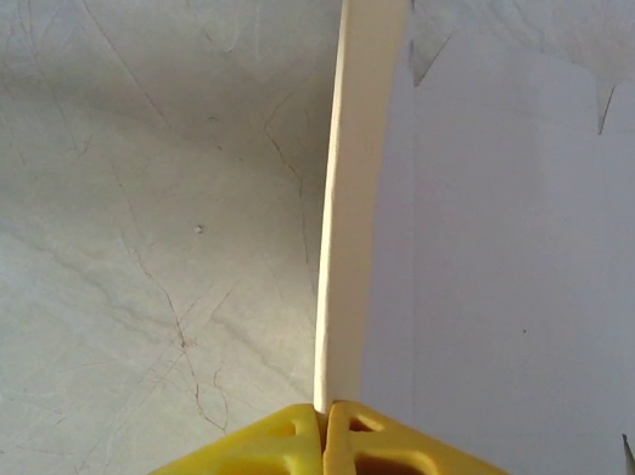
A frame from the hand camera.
dist the surface at (74, 11) to the flat white panel at (527, 264) (inches): 11.2
camera-nearest of the surface at (74, 11) and the flat white panel at (527, 264): surface at (74, 11)
the surface at (88, 290) depth (inches): 7.9
the surface at (605, 130) depth from viewpoint (inches): 14.2
